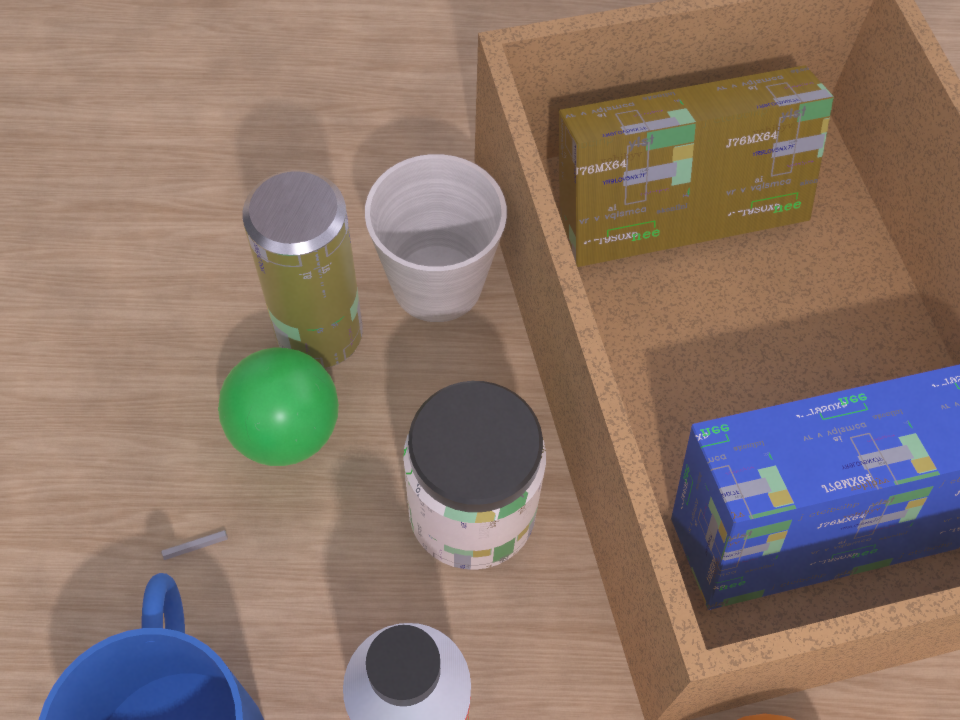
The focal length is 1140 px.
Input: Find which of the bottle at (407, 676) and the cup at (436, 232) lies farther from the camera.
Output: The cup.
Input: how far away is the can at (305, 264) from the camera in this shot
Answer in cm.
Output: 58.2 cm.
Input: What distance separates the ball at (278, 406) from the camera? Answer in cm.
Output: 60.7 cm.
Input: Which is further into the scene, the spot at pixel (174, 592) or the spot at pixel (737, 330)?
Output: The spot at pixel (737, 330).
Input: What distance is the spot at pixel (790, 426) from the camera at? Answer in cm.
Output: 57.0 cm.
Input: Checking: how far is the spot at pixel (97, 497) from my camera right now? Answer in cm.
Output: 64.7 cm.
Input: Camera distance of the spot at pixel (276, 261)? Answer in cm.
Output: 58.0 cm.
